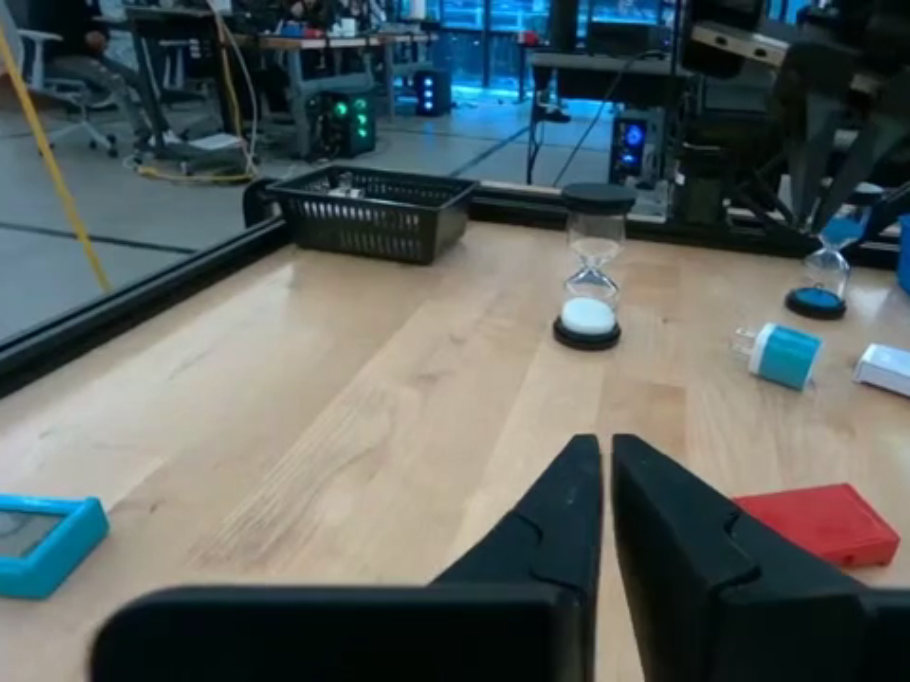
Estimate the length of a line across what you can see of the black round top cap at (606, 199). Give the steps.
True size ~ 4.3 cm
Endpoints: (564, 199), (636, 199)
Size in the image = 636 - 564 = 72 px
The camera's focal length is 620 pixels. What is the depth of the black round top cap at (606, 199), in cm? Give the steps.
Distance = focal length * true size / size in the image = 620 * 4.3 / 72 = 37.0 cm
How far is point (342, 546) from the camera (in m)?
0.240
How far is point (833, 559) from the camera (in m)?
0.237
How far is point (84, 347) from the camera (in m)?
0.356
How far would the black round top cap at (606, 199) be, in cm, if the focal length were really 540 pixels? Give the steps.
Distance = focal length * true size / size in the image = 540 * 4.3 / 72 = 32.2 cm
